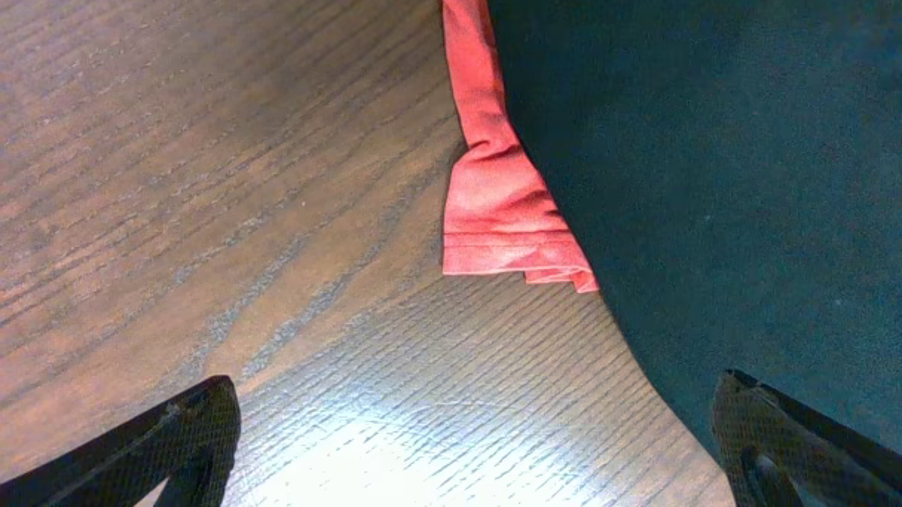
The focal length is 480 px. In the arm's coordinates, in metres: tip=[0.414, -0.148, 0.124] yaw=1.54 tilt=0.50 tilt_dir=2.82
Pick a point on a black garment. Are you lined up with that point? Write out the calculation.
Black garment: at (714, 165)
Going straight down, the gripper lands at: (429, 325)
Gap right in the image: about 0.140 m
Gap up in the image: about 0.078 m
Image right, in the arm's axes = (cos(yaw), sin(yaw)) = (cos(1.54), sin(1.54)) = (0.031, 1.000)
Image up, in the arm's axes = (-sin(yaw), cos(yaw)) = (-1.000, 0.031)
Move = gap right * image right + gap up * image up = 0.140 * (0.031, 1.000) + 0.078 * (-1.000, 0.031) = (-0.074, 0.142) m
New position = tip + move = (0.414, -0.148) + (-0.074, 0.142) = (0.340, -0.006) m
Length of the move = sqrt((-0.074)^2 + 0.142^2) = 0.160 m
Lined up (within 0.02 m)? 0.160 >= 0.02, so no
